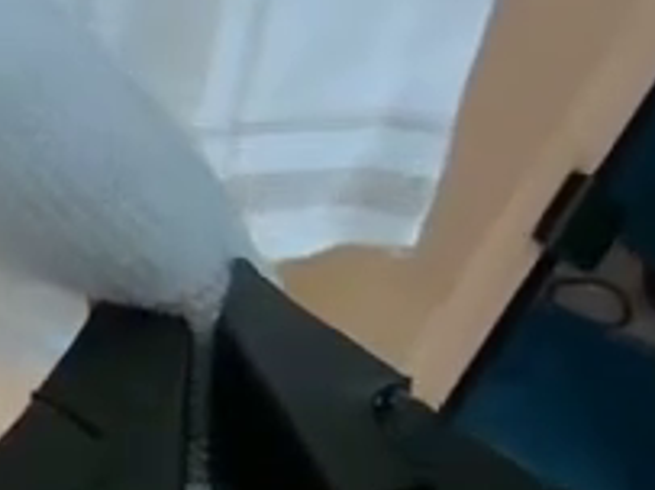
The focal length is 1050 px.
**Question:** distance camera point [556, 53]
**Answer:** roughly 11.6 inches

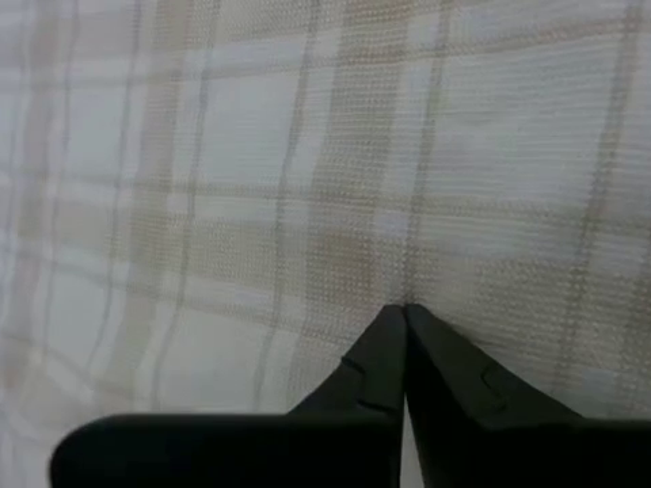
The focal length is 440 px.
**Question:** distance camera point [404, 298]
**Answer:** roughly 4.2 inches

